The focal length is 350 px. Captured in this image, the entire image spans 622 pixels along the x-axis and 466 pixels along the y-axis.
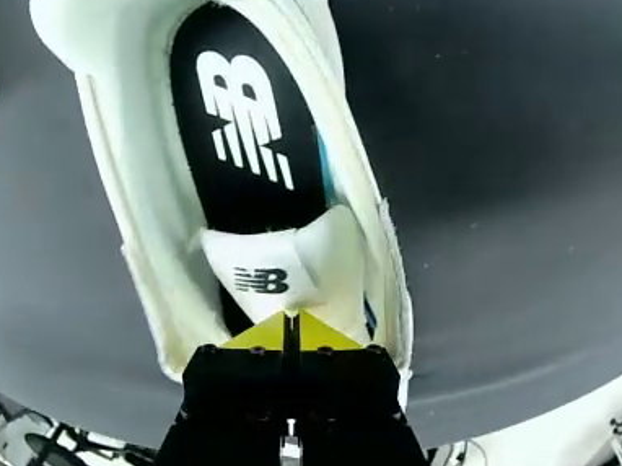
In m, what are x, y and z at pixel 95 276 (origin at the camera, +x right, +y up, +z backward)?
(-0.155, -0.036, -0.214)

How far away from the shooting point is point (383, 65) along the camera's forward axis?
0.493 feet

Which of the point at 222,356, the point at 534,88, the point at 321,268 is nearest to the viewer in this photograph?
the point at 222,356

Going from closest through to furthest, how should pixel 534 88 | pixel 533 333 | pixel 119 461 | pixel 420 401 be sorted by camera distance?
pixel 534 88 < pixel 533 333 < pixel 420 401 < pixel 119 461

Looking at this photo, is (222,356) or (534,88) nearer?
(222,356)

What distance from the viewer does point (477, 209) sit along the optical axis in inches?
7.09

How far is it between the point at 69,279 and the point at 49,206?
0.061m

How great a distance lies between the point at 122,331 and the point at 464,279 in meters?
0.249

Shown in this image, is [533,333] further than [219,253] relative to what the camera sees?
Yes

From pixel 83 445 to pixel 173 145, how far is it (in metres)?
2.447

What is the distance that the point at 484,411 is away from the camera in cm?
26.2

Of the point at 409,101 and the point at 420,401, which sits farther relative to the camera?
the point at 420,401

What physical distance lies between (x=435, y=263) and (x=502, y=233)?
46 millimetres

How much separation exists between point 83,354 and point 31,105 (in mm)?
222

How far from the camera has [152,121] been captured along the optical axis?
0.110m

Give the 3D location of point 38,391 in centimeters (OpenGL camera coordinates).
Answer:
(-35.3, -22.9, -31.6)

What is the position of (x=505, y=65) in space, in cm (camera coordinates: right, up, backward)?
(10.5, 8.4, -14.5)

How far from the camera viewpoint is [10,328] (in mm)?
264

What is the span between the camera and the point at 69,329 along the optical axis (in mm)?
245

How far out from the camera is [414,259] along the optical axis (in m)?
0.194

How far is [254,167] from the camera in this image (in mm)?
134

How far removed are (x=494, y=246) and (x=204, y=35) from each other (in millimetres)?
191

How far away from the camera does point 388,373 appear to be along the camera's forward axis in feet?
0.279
